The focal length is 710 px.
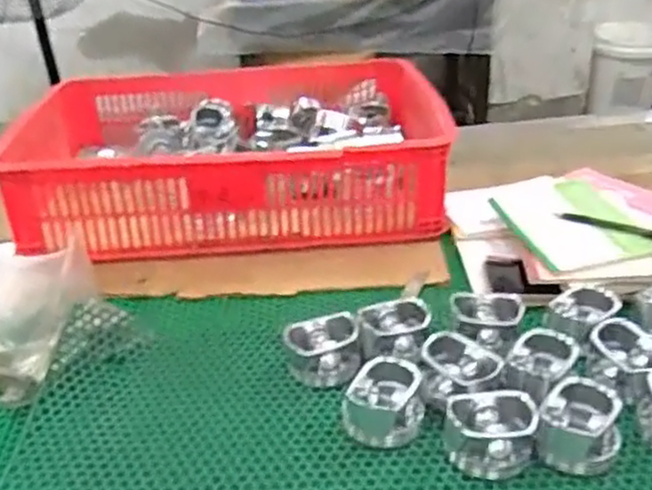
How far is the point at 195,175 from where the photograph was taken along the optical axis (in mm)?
907

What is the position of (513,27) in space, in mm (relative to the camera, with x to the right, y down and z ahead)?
(686, -795, 2607)

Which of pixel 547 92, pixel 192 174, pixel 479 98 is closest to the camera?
pixel 192 174

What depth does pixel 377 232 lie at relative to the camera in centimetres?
95.7

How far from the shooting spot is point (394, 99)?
1.218m

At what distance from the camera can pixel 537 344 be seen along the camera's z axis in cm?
71.5

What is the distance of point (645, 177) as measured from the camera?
44.48 inches

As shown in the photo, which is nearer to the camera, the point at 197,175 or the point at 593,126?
the point at 197,175

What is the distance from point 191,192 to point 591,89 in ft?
7.079

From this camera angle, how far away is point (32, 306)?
75.2 cm

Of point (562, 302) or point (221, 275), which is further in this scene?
point (221, 275)

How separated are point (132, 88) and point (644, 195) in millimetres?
852

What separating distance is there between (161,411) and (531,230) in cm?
51.1

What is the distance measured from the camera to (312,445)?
657mm

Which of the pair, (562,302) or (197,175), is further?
(197,175)

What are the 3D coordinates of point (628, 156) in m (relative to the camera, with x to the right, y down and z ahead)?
(0.572, -0.167, 1.351)

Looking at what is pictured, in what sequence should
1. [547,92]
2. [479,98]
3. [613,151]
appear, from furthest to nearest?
[547,92], [479,98], [613,151]

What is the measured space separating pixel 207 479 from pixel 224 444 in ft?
0.149

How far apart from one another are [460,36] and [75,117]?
1.461 meters

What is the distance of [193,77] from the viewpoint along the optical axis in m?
1.246

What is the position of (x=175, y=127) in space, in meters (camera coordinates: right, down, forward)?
(-0.253, -0.197, 1.196)

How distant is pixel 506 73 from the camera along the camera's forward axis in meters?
2.696

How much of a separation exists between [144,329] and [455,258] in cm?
40.2
